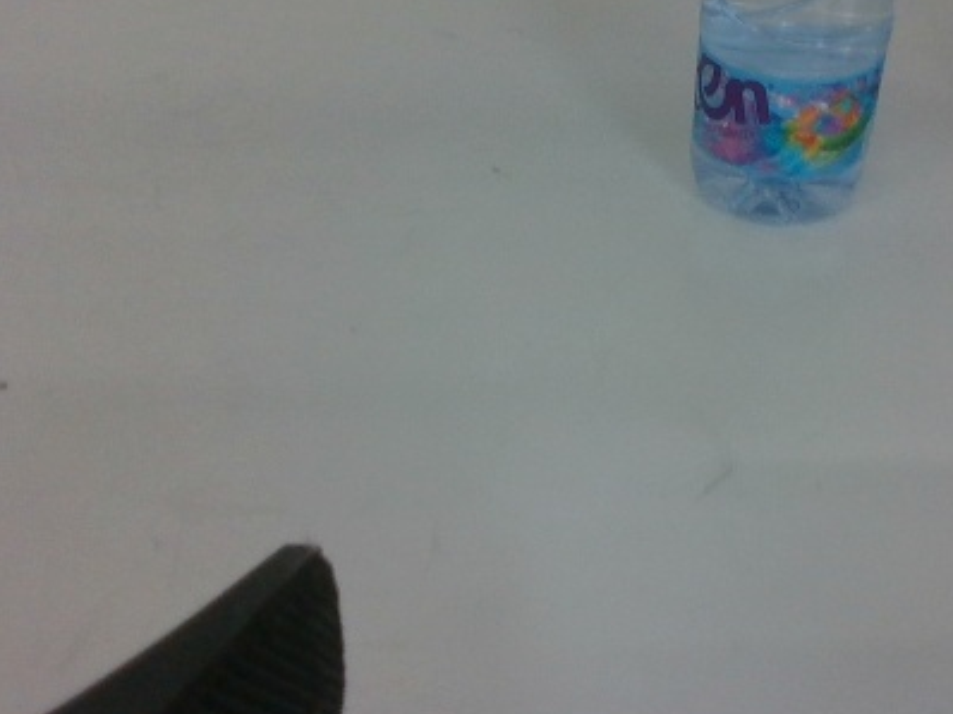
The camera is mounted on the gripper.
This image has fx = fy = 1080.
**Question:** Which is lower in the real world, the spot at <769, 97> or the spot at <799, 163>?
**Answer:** The spot at <799, 163>

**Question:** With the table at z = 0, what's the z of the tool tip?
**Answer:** About 12.5 cm

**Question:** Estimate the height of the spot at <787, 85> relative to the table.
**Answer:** About 6.0 cm

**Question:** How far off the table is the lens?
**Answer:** About 22.5 cm

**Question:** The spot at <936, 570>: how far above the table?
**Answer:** About 0.0 cm

